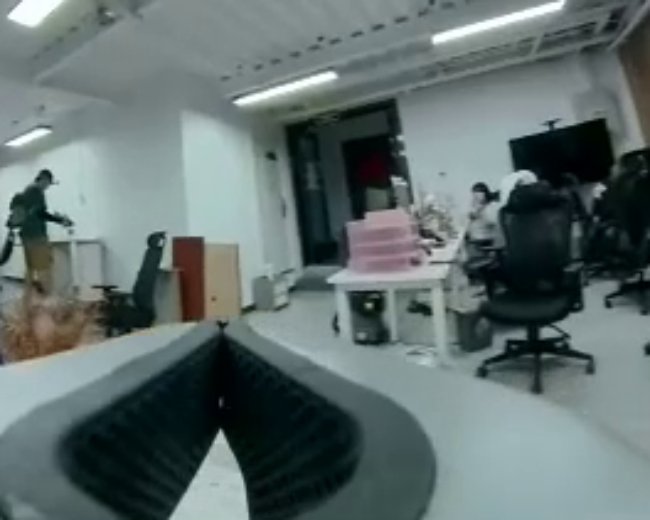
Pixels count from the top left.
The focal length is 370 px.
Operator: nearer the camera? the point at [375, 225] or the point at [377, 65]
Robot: The point at [375, 225].
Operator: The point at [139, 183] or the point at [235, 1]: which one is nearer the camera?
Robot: The point at [235, 1].
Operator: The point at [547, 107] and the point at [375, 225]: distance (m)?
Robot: Roughly 3.5 m.
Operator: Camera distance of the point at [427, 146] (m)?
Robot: Roughly 4.6 m.
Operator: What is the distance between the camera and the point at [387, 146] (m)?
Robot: Roughly 4.8 m.
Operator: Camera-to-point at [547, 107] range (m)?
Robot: Roughly 4.1 m.
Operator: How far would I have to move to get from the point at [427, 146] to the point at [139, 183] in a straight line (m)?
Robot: Roughly 3.5 m.
